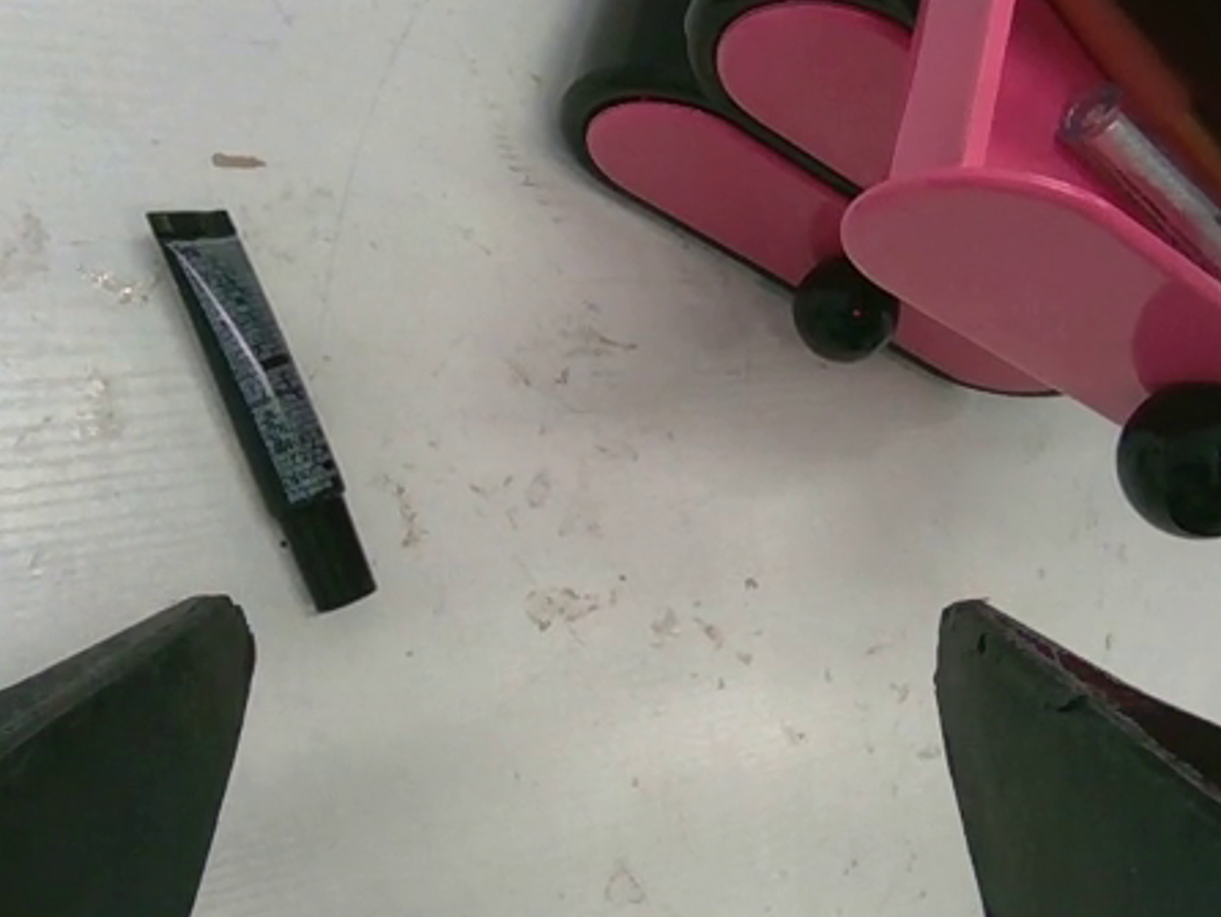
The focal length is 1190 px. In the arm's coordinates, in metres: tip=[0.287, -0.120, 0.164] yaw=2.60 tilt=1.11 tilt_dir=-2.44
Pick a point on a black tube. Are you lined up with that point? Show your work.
Black tube: at (266, 401)
Spot straight below the gripper: (251, 625)
Offset right in the image ≈ -0.004 m
Offset up in the image ≈ 0.050 m
Image right, in the arm's axes = (cos(yaw), sin(yaw)) = (cos(2.60), sin(2.60)) = (-0.857, 0.516)
Image up, in the arm's axes = (-sin(yaw), cos(yaw)) = (-0.516, -0.857)
Move = offset right × image right + offset up × image up = -0.004 × (-0.857, 0.516) + 0.050 × (-0.516, -0.857) = (-0.022, -0.045) m
Goal = tip + move = (0.287, -0.120) + (-0.022, -0.045) = (0.265, -0.165) m
Length of the move = √((-0.022)² + (-0.045)²) = 0.050 m
Lined up (within 0.02 m)? 0.050 ≥ 0.02, so no
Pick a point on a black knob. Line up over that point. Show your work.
Black knob: at (1203, 458)
Spot straight below the gripper: (251, 625)
Offset right in the image ≈ 0.129 m
Offset up in the image ≈ 0.032 m
Image right, in the arm's axes = (cos(yaw), sin(yaw)) = (cos(2.60), sin(2.60)) = (-0.857, 0.516)
Image up, in the arm's axes = (-sin(yaw), cos(yaw)) = (-0.516, -0.857)
Move = offset right × image right + offset up × image up = 0.129 × (-0.857, 0.516) + 0.032 × (-0.516, -0.857) = (-0.127, 0.039) m
Goal = tip + move = (0.287, -0.120) + (-0.127, 0.039) = (0.160, -0.081) m
Length of the move = √((-0.127)² + 0.039²) = 0.133 m
Lined up already (within 0.02 m)? 0.133 ≥ 0.02, so no
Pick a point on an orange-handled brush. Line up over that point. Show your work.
Orange-handled brush: at (1148, 75)
Spot straight below the gripper: (251, 625)
Offset right in the image ≈ 0.139 m
Offset up in the image ≈ 0.115 m
Image right, in the arm's axes = (cos(yaw), sin(yaw)) = (cos(2.60), sin(2.60)) = (-0.857, 0.516)
Image up, in the arm's axes = (-sin(yaw), cos(yaw)) = (-0.516, -0.857)
Move = offset right × image right + offset up × image up = 0.139 × (-0.857, 0.516) + 0.115 × (-0.516, -0.857) = (-0.178, -0.027) m
Goal = tip + move = (0.287, -0.120) + (-0.178, -0.027) = (0.109, -0.147) m
Length of the move = √((-0.178)² + (-0.027)²) = 0.180 m
Lined up already (within 0.02 m)? 0.180 ≥ 0.02, so no
